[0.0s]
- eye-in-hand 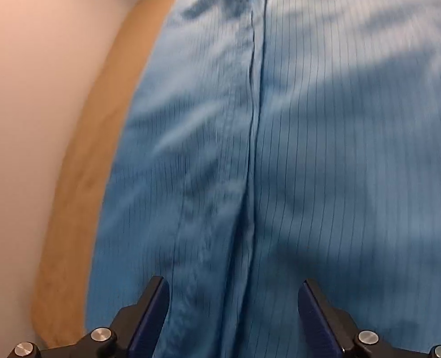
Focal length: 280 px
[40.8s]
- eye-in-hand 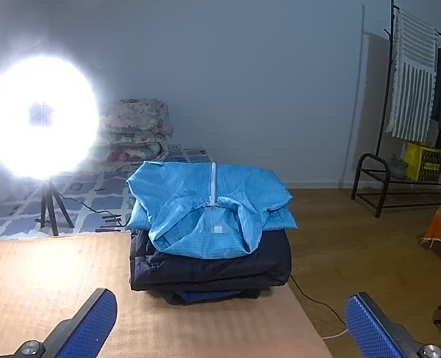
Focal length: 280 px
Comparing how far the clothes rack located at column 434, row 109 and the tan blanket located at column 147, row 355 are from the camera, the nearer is the tan blanket.
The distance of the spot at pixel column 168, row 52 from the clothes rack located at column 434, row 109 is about 196.6 centimetres.
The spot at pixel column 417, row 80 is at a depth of 151.7 centimetres.
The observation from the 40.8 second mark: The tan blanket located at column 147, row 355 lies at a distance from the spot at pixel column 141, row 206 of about 26.3 centimetres.
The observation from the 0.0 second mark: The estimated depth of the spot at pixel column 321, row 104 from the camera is 14.6 centimetres.
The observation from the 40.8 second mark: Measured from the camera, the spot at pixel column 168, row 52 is 158.4 centimetres away.
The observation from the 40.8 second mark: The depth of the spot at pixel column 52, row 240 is 57.2 centimetres.
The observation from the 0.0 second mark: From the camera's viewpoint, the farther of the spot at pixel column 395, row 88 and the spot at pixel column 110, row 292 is the spot at pixel column 110, row 292.
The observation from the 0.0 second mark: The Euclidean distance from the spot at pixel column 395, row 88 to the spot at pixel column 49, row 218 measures 52.5 centimetres.
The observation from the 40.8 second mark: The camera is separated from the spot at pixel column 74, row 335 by 6.2 centimetres.
